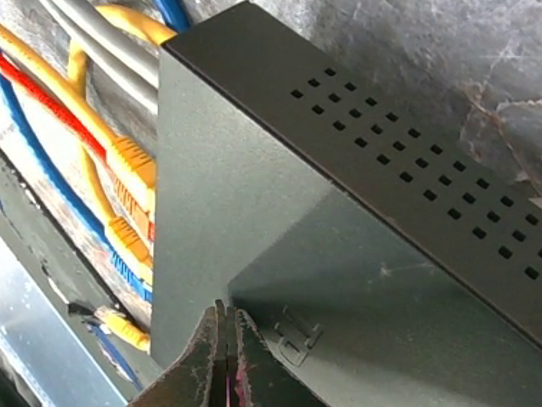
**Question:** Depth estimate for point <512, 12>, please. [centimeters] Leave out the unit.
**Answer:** 10.1

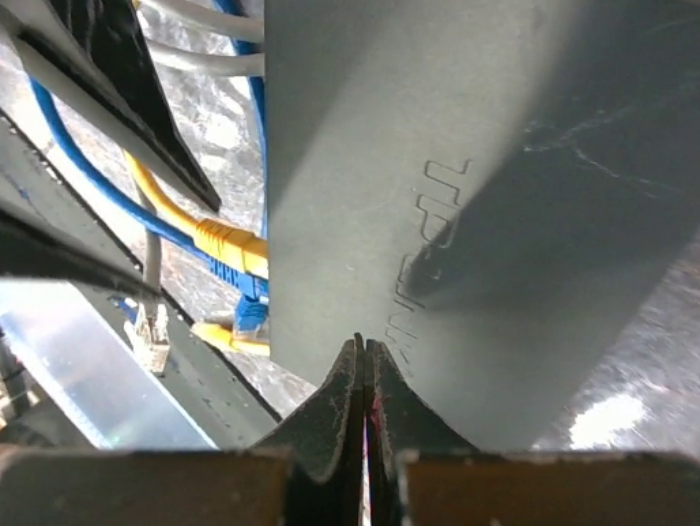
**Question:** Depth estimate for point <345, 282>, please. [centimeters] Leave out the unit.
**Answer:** 16.3

